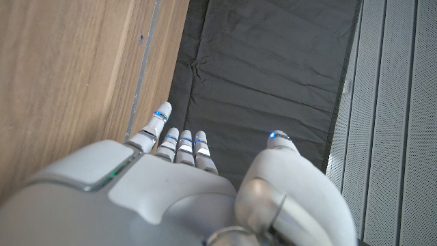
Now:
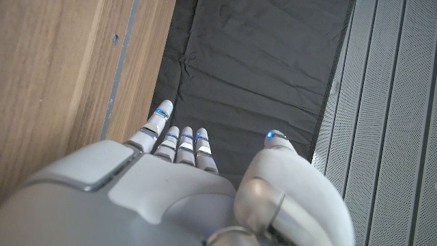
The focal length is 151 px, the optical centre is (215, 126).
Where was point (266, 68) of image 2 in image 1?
[276, 69]
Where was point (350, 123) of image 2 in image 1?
[367, 122]
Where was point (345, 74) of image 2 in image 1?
[357, 73]
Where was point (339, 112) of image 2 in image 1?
[354, 111]
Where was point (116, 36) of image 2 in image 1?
[141, 36]
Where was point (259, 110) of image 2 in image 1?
[270, 110]
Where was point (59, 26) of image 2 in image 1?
[102, 23]
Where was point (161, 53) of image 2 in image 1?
[175, 58]
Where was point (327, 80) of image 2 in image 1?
[339, 77]
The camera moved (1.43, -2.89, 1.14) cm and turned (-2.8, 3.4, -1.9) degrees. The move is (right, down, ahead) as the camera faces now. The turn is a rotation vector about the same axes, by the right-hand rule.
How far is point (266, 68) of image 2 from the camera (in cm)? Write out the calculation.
In image 1: (276, 69)
Lens distortion: small, but non-square pixels can throw off triangulation
Estimated depth ≈ 73.6 cm
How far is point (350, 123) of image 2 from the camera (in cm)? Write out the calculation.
In image 1: (367, 122)
Lens distortion: small
With the camera's turn undone = (367, 122) rotated by (2.8, -3.4, 1.9) degrees = (350, 120)
Disparity in y = 120 - 123 = -3 px, too small to triangulate
Estimated depth ≈ 134.1 cm
